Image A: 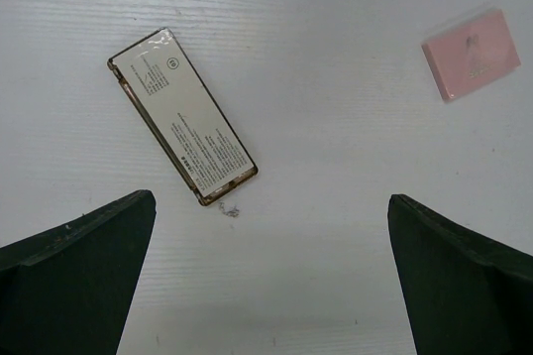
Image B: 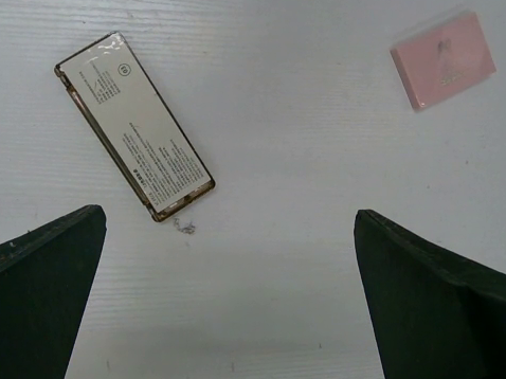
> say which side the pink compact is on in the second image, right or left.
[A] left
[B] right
B
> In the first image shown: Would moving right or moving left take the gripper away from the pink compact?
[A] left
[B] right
A
